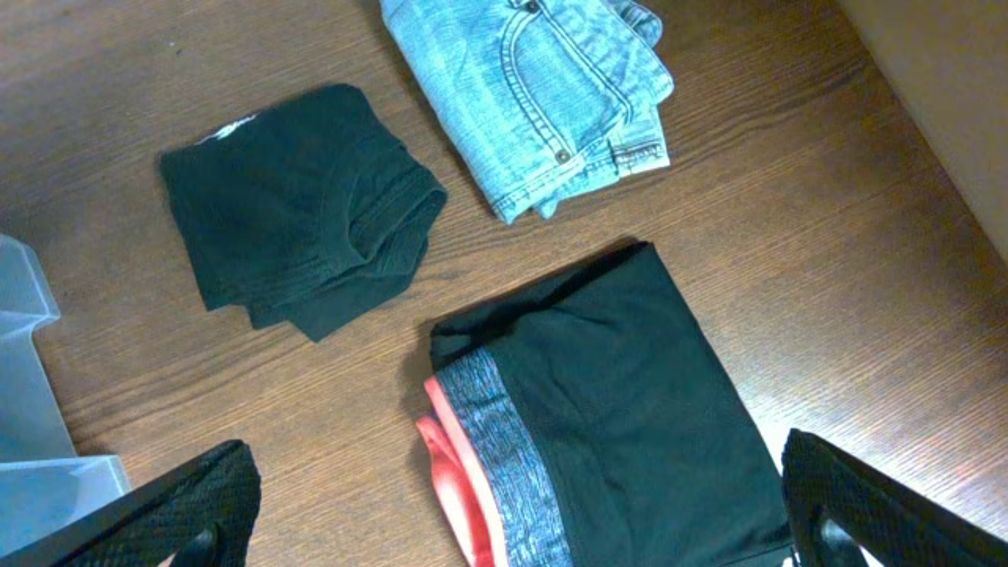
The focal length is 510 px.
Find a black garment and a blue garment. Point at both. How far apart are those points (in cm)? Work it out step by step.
Black garment: pixel (306, 197), depth ≈ 33.8 cm
Blue garment: pixel (544, 77), depth ≈ 35.1 cm
Difference in the image plane ≈ 18.0 cm
Depth difference = 35.1 - 33.8 = 1.3 cm
Straight-line distance = √(difference in the image plane² + depth difference²) = √(18.0² + 1.3²) = 18.0 cm
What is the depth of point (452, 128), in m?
0.35
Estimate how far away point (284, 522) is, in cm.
33.3
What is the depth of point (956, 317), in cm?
37.4
